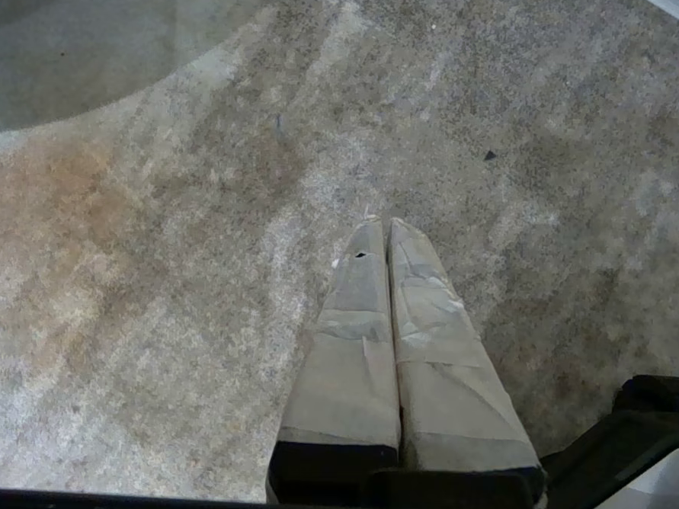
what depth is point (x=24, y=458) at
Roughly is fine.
~0.58 meters
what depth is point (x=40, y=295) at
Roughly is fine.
~0.58 meters
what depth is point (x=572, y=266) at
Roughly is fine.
~0.58 meters
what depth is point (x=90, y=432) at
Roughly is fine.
~0.58 meters
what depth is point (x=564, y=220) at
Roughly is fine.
~0.58 meters
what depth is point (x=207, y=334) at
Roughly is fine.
~0.58 meters
